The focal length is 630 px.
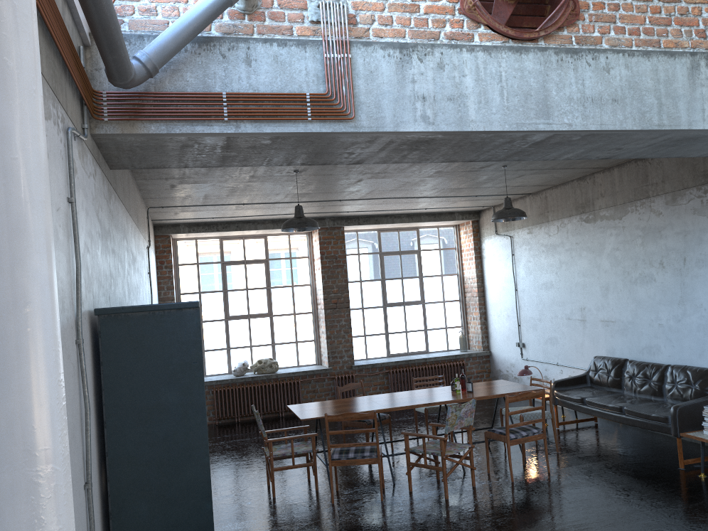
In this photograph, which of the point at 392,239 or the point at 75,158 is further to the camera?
the point at 392,239

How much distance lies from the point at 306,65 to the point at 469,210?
31.6ft

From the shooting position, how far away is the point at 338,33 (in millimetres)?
4643

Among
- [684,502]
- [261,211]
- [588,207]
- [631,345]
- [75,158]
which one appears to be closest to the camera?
[75,158]

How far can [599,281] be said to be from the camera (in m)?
9.93

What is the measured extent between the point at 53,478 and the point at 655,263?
29.2ft

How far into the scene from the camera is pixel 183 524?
140 inches

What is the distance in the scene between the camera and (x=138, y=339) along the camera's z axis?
11.7 feet

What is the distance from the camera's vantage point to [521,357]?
12.4 meters

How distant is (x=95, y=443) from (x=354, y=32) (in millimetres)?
3287

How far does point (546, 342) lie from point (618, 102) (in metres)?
7.10

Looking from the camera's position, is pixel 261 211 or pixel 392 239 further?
pixel 392 239

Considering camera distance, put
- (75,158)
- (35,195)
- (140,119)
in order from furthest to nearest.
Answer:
(140,119) > (75,158) > (35,195)

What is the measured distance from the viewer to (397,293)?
14117 millimetres

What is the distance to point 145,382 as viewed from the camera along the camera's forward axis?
3545 millimetres

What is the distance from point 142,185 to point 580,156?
540 centimetres

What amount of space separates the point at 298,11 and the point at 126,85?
1442 mm

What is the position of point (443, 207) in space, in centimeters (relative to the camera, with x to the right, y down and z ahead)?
(181, -117, 1282)

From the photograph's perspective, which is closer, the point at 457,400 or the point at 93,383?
the point at 93,383

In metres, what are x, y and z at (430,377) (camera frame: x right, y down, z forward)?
(1.18, 1.74, 9.73)

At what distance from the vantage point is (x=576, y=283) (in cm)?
1051

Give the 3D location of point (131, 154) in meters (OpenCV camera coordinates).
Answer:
(-1.65, -0.82, 4.67)

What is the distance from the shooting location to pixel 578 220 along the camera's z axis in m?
10.4
